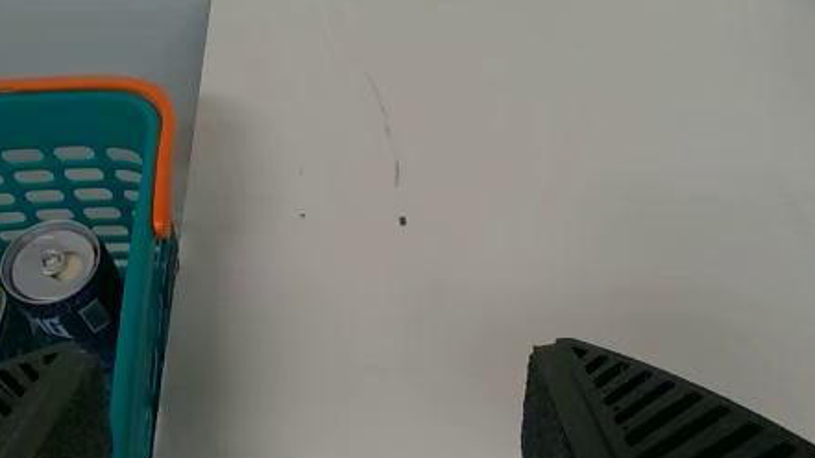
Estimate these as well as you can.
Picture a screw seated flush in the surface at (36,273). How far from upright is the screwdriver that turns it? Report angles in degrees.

3

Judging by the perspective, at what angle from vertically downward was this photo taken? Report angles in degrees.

35

